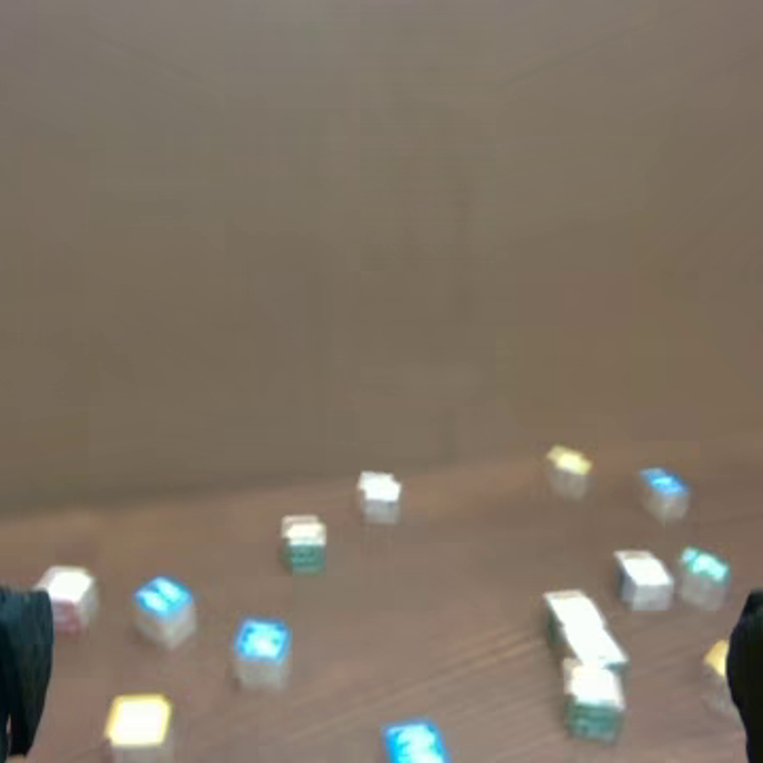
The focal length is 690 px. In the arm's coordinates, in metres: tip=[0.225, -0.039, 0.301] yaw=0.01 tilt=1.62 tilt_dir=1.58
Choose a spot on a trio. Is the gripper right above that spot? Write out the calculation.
Trio: at (583, 641)
Where the gripper would land: below the image
Offset right in the image: about 0.166 m
Offset up in the image: about 0.293 m
Image right, in the arm's axes = (cos(yaw), sin(yaw)) = (cos(0.01), sin(0.01)) = (1.000, 0.010)
Image up, in the arm's axes = (-sin(yaw), cos(yaw)) = (-0.010, 1.000)
Move = offset right * image right + offset up * image up = 0.166 * (1.000, 0.010) + 0.293 * (-0.010, 1.000) = (0.163, 0.295) m
Goal = tip + move = (0.225, -0.039) + (0.163, 0.295) = (0.388, 0.256) m
Distance to move = sqrt(0.163^2 + 0.295^2) = 0.337 m
Lined up (within 0.02 m)? 0.337 >= 0.02, so no
